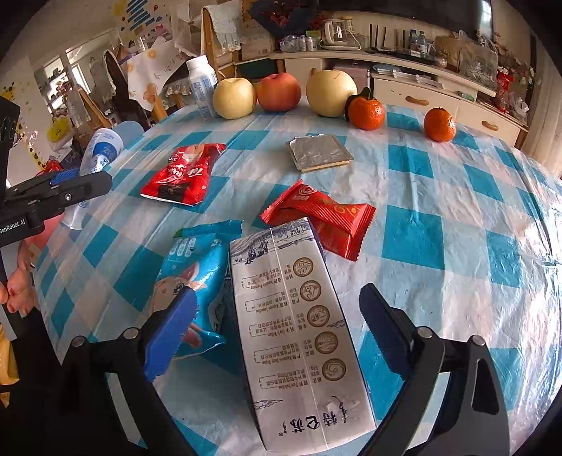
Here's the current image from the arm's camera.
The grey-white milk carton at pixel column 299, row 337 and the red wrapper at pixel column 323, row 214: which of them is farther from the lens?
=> the red wrapper
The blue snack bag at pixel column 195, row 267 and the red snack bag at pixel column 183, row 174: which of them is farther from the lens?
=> the red snack bag
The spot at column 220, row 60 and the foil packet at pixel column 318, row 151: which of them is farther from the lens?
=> the spot at column 220, row 60
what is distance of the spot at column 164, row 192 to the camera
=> approximately 221 mm
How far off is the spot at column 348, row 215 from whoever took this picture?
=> approximately 150 mm
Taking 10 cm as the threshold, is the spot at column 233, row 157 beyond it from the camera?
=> yes
